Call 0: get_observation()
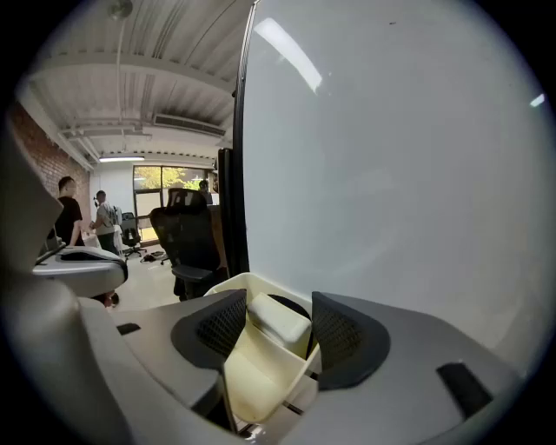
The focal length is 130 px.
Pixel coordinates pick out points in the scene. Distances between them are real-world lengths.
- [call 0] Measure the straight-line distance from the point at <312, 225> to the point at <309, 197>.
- Approx. 0.9 inches.
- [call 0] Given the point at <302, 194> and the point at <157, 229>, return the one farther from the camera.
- The point at <157, 229>.
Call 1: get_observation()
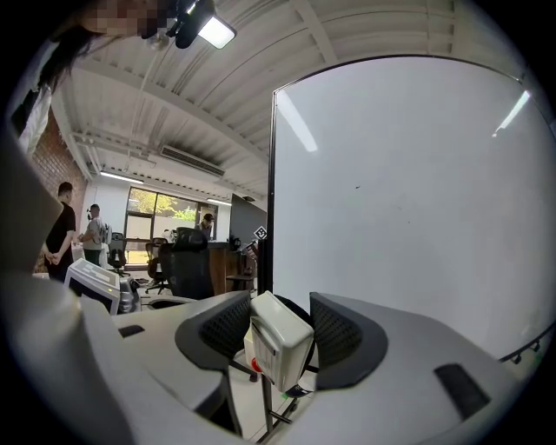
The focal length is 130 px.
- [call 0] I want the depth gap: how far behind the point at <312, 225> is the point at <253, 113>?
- Approx. 1.1 inches.
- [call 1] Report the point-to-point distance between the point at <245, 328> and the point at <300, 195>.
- Approx. 10.6 inches.
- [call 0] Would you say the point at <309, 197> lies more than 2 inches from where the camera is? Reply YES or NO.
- YES.
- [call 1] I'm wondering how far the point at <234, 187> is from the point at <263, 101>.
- Approx. 112.8 inches.
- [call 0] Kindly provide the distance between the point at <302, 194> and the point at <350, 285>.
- Approx. 3.3 inches.
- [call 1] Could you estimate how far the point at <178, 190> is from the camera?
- Approx. 142.5 inches.
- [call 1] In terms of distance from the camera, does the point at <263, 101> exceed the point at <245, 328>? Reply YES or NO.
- YES.
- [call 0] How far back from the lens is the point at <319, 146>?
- Approx. 3.7 inches.
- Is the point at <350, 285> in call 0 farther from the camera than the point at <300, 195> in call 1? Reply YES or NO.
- NO.
